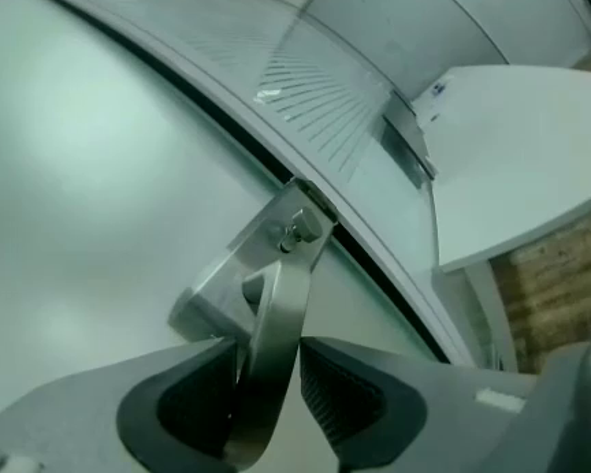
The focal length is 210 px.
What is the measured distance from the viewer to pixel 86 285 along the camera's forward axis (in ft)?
0.290

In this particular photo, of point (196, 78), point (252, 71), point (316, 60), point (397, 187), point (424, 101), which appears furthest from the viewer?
point (424, 101)

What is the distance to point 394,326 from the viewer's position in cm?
27.1

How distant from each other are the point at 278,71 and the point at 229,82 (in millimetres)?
229

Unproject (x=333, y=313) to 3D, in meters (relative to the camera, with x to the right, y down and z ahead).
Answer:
(0.041, 0.081, 0.210)

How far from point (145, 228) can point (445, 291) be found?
52.4 cm

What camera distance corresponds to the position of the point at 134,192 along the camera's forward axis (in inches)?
5.09

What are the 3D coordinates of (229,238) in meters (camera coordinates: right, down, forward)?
(-0.056, 0.002, 0.168)

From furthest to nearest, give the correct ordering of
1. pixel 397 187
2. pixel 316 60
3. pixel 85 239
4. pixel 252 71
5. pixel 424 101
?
pixel 424 101 > pixel 316 60 > pixel 397 187 > pixel 252 71 > pixel 85 239

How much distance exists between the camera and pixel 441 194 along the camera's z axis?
1.569 feet

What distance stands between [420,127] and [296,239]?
1184mm

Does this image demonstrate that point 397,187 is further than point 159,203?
Yes

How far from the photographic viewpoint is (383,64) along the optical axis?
67.95 inches

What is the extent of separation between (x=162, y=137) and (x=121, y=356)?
187 millimetres

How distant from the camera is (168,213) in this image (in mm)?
141

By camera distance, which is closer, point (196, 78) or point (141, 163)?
point (141, 163)

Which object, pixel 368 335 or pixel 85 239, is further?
pixel 368 335

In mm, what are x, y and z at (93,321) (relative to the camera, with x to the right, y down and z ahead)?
(-120, 53, 84)

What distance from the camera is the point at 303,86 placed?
0.399 meters

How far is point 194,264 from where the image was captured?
0.141 m

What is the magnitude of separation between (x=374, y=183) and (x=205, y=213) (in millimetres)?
325

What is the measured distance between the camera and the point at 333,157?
32.4cm

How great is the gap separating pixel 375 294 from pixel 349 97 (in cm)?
58.5
